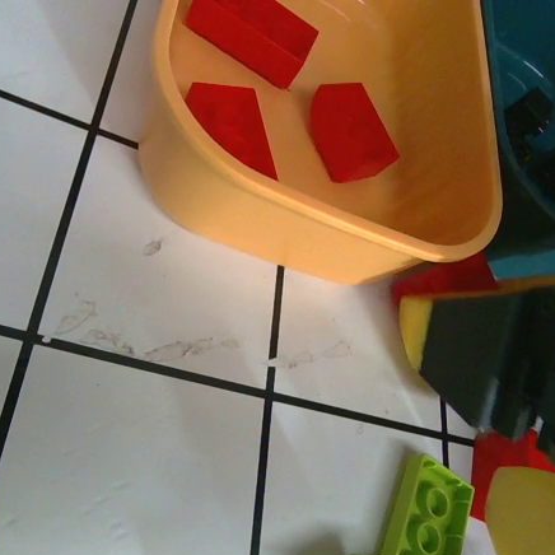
Operator: If the photo is cropped starting at the lower edge, would the red cube located at (x=355, y=147) be removed before the green brick located at (x=420, y=553)?
Robot: No
Operator: Say someone nudges the green brick located at (x=420, y=553) straight toward the middle of the picture. Would it slide left or right?
Robot: Left
Operator: Were the red cube located at (x=355, y=147) moved across to the gripper's other side, would it appear right of the gripper in the image?
Robot: No
